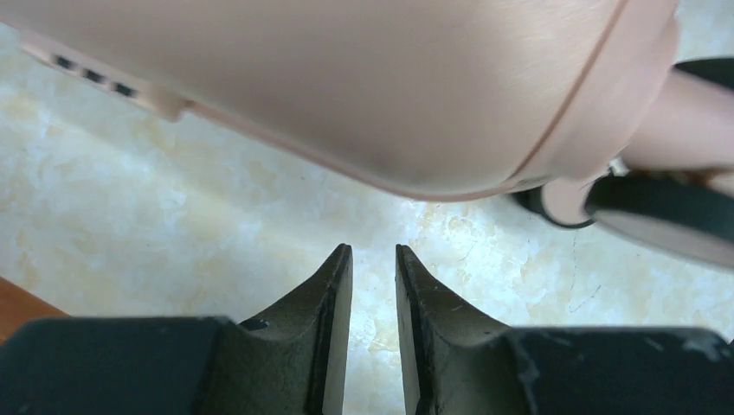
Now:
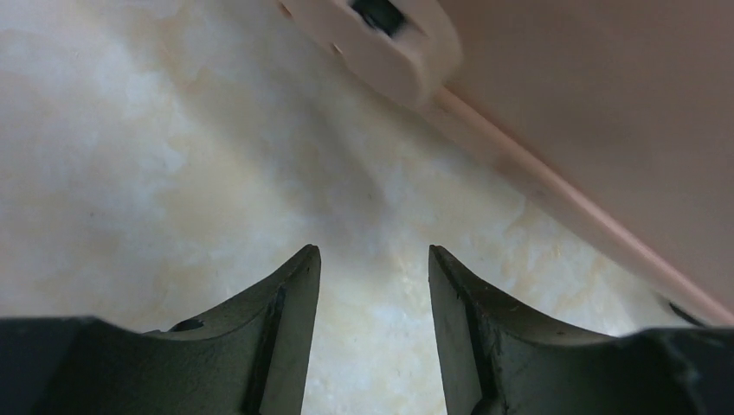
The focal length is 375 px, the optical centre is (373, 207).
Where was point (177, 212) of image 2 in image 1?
[193, 228]
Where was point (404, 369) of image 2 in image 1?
[370, 285]
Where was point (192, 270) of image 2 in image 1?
[213, 260]
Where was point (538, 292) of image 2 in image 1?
[448, 204]
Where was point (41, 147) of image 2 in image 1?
[109, 215]
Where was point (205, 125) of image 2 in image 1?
[190, 170]
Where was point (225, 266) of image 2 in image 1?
[231, 252]
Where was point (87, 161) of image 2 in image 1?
[135, 215]
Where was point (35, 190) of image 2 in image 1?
[115, 241]
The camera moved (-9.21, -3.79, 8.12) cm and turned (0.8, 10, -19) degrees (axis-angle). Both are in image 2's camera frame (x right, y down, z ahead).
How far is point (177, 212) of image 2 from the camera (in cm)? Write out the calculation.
Match in image 1: (193, 228)
Lens distortion: small
Corrected for the turn = (193, 228) rotated by (-0.8, -10, 19) degrees = (108, 158)
Parallax in x = 108 - 177 = -69 px
Pixels from centre = 108 - 373 = -265 px
Depth = (focal length * move right - pixels from centre * move ahead) / parallax = (375 * (-9.21) - (-265) * 8.12) / (-69) = (-3453.75 - (-2151.8)) / (-69) = -1301.95 / (-69) = 18.9 cm
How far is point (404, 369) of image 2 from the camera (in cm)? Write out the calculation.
Match in image 1: (370, 285)
Lens distortion: small
Corrected for the turn = (370, 285) rotated by (-0.8, -10, 19) degrees = (278, 276)
Parallax in x = 278 - 404 = -126 px
Pixels from centre = 278 - 373 = -95 px
Depth = (focal length * move right - pixels from centre * move ahead) / parallax = (375 * (-9.21) - (-95) * 8.12) / (-126) = (-3453.75 - (-771.4)) / (-126) = -2682.35 / (-126) = 21.3 cm
